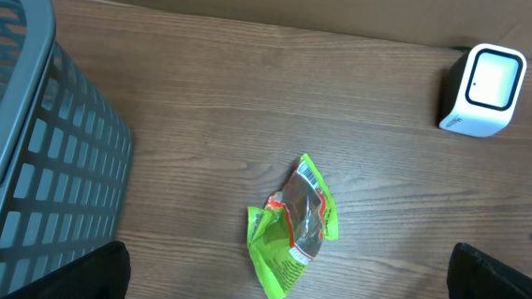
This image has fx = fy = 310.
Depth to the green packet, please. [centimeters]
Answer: 40.5 cm
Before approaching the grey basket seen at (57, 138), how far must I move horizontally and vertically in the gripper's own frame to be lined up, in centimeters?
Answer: left by 20.7 cm, down by 3.7 cm
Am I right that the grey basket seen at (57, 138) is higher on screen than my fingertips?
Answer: yes
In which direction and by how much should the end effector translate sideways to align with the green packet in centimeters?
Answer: right by 0.7 cm
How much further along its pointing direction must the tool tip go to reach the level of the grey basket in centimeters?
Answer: 18.0 cm
